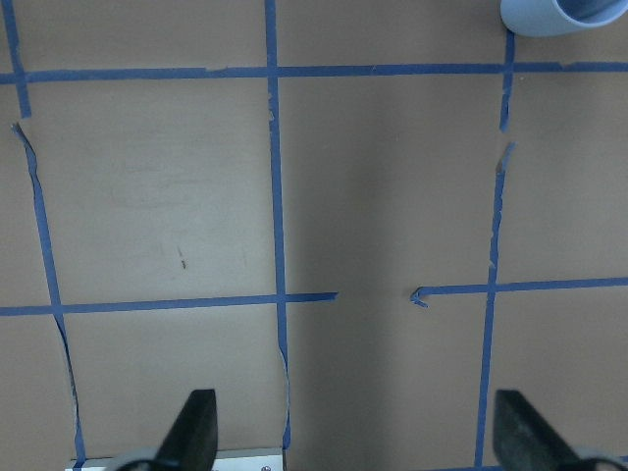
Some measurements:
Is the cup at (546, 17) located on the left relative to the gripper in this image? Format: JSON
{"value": false}

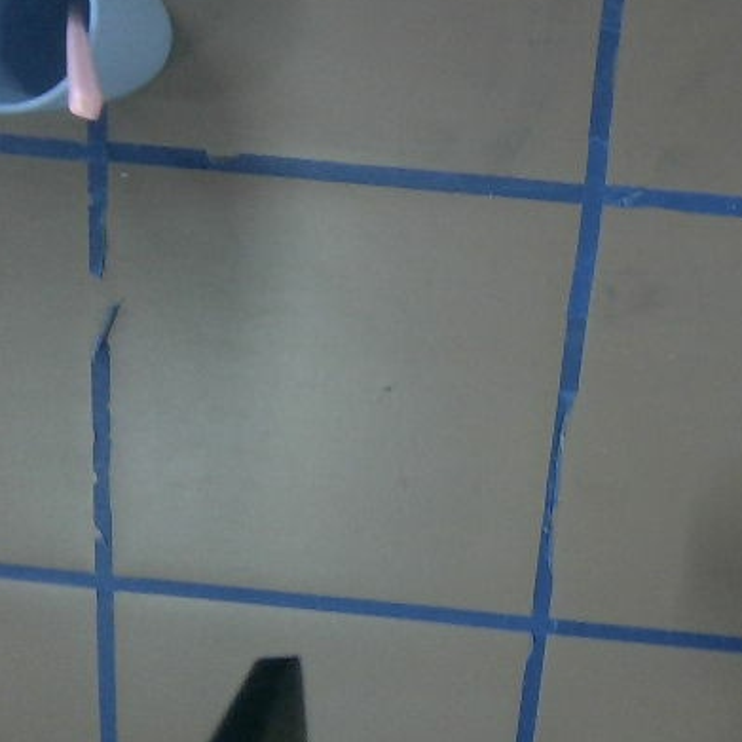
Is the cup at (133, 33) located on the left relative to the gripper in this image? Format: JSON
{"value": true}

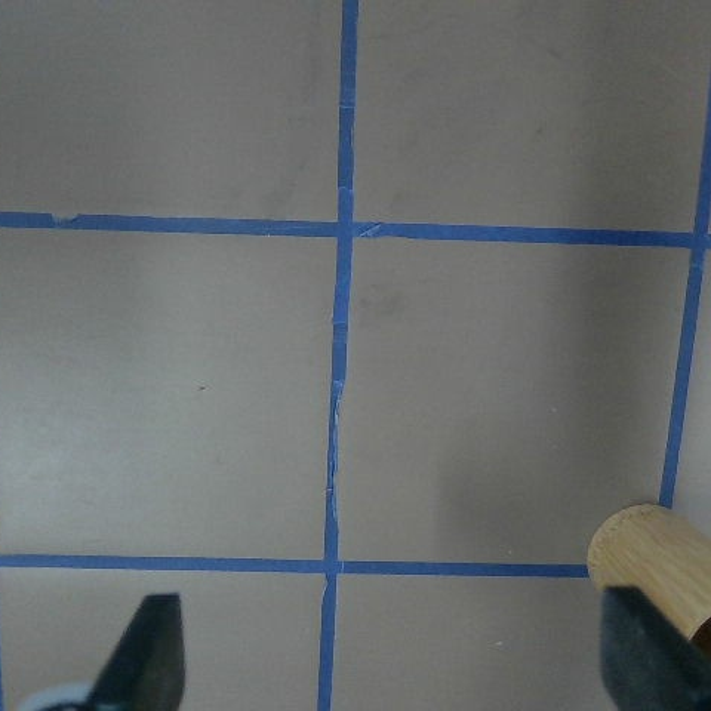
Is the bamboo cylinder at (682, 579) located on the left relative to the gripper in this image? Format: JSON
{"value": false}

